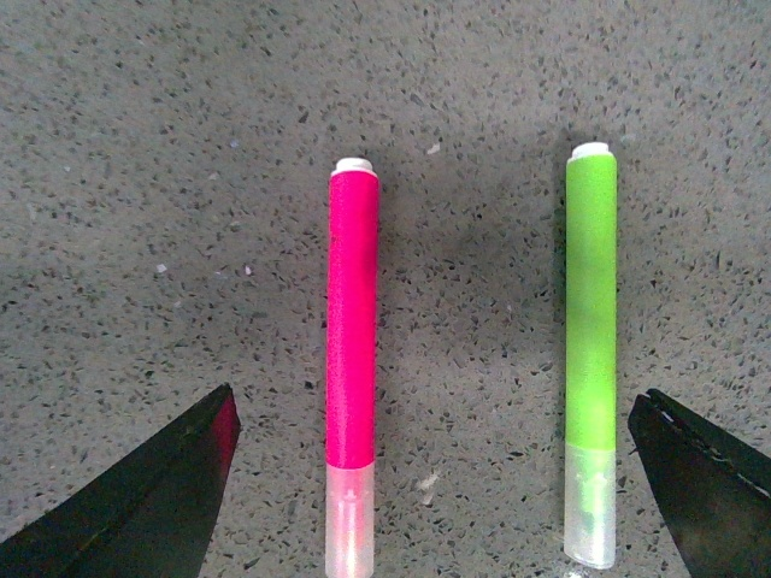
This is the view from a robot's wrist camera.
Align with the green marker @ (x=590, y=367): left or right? Right.
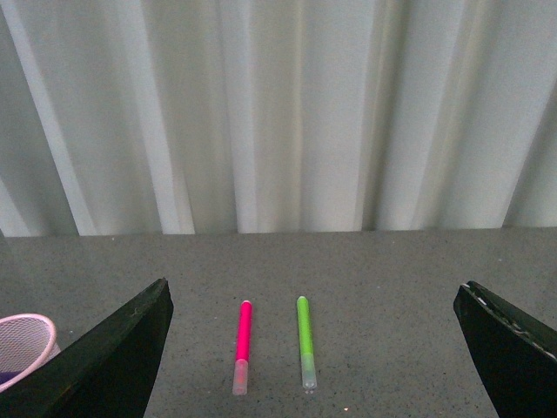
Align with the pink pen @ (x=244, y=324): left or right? Left.
